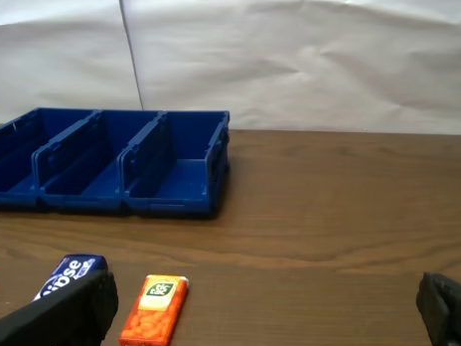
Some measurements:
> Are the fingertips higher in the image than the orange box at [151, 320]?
Yes.
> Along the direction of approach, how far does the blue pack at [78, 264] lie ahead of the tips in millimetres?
Close to 143 mm.
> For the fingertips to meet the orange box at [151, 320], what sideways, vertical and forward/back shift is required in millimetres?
It needs 96 mm to the left, 148 mm down and 94 mm forward.
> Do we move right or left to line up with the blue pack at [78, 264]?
Left, I think.
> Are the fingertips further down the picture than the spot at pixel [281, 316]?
No.
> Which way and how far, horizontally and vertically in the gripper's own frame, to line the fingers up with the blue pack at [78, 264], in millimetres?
Aligning the claw with the blue pack at [78, 264] in the end effector's frame takes 178 mm to the left and 139 mm down.
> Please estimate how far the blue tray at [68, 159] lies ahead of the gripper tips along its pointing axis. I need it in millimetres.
Estimated 288 mm.
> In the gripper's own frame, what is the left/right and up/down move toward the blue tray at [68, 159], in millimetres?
In the gripper frame, pointing the fingers straight at the blue tray at [68, 159] calls for a shift of 260 mm to the left and 103 mm down.
